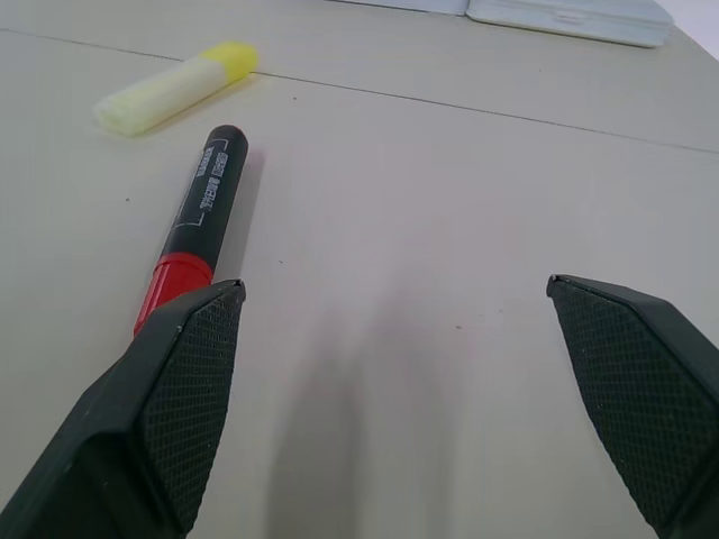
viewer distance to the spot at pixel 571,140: 263mm
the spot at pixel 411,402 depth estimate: 130mm
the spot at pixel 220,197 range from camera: 173mm
